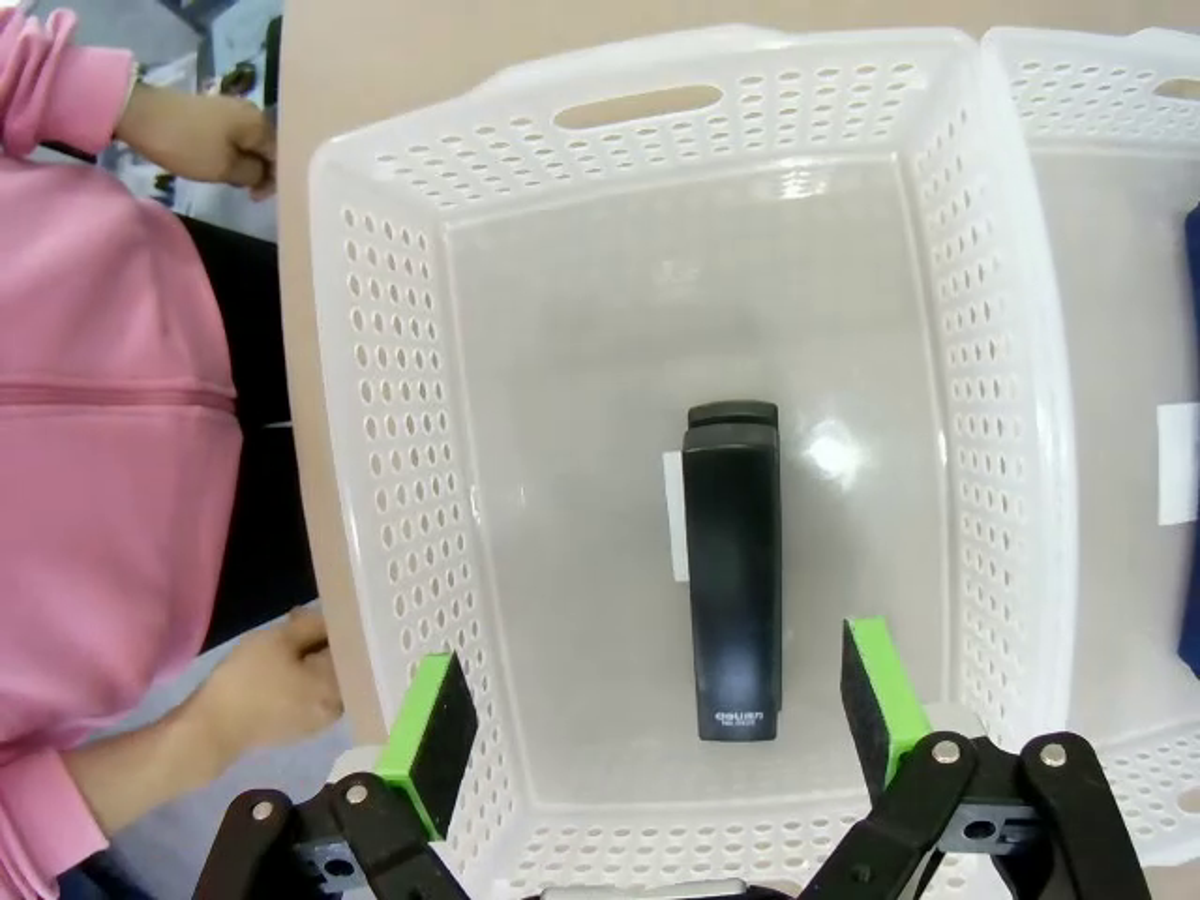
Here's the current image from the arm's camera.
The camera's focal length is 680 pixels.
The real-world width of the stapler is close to twenty-eight millimetres.
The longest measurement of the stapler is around one hundred eighteen millimetres.
